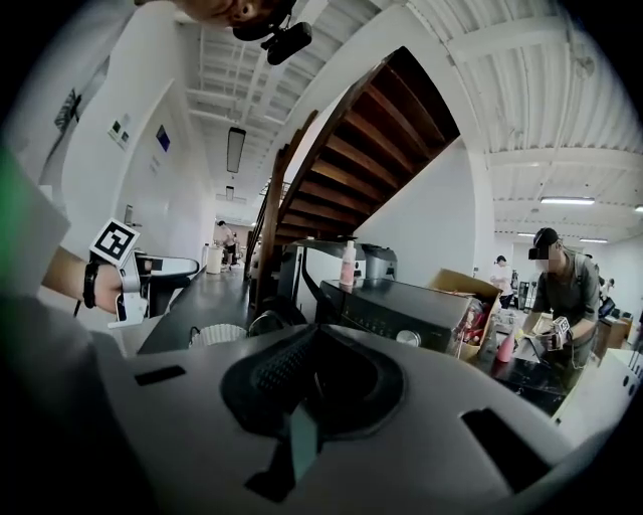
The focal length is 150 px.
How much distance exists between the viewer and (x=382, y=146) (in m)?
1.231

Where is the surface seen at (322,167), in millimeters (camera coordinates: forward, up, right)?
(1386, 850, 6)

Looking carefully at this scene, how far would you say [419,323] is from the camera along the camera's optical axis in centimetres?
33.3

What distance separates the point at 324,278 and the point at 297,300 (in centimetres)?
29.2

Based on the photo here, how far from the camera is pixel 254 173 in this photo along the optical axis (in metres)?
2.996

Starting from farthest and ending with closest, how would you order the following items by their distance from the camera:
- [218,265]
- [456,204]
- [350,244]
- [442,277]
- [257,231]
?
1. [218,265]
2. [257,231]
3. [456,204]
4. [442,277]
5. [350,244]

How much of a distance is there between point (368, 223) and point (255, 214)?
4.513 metres

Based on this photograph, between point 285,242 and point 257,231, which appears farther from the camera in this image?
point 257,231

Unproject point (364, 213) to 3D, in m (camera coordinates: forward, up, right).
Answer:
(2.107, 0.566, 0.621)

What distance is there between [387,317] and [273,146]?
2.586 m

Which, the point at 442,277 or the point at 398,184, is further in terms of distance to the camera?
the point at 398,184

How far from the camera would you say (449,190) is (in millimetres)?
1297

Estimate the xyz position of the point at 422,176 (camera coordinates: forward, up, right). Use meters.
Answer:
(1.526, 0.932, 1.236)

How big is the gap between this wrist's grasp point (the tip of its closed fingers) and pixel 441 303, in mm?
630

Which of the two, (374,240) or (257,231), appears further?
(257,231)

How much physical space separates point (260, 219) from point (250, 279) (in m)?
1.055

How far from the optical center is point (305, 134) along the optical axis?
140.5 centimetres

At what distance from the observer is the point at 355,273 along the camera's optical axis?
1095mm

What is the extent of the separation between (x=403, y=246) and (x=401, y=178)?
901 millimetres

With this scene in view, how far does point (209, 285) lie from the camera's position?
8.791ft

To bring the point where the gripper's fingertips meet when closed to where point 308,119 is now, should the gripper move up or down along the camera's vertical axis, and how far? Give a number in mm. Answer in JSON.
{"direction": "up", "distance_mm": 1405}

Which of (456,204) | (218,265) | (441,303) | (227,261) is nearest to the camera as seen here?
(441,303)

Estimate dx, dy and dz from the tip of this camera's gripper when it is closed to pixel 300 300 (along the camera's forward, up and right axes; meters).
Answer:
(0.976, -0.300, -0.146)

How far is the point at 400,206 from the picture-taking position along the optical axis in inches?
69.73

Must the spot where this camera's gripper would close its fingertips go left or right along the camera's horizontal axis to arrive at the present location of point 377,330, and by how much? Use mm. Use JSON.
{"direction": "right", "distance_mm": 185}

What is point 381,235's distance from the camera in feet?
6.527

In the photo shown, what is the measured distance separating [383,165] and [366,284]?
4.851ft
